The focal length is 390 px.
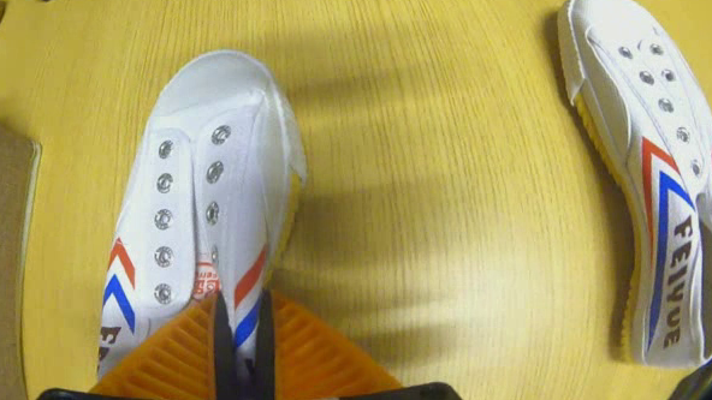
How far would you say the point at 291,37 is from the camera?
0.22 metres

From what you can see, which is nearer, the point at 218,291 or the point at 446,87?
the point at 218,291

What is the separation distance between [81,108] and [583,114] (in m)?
0.32

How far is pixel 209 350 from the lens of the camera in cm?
10.6

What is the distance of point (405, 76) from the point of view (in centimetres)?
21.0

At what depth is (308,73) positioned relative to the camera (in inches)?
8.47

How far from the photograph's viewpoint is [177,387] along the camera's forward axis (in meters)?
0.09

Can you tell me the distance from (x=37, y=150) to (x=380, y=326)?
263mm

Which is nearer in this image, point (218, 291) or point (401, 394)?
point (401, 394)

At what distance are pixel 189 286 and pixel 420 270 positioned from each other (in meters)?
0.10

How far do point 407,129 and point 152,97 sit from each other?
0.16 metres

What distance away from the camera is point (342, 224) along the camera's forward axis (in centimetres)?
19.1

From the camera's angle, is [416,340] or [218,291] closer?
[218,291]

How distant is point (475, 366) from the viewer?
0.549 ft

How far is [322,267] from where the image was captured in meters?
0.19

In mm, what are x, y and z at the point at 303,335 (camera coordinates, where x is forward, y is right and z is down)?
(120, -14, 50)

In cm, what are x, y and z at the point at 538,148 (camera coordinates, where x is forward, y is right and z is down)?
(19.2, 9.8, -2.6)

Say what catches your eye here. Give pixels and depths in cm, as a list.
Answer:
- wooden table (428,175): 19.4 cm
- white shoe (205,191): 14.3 cm
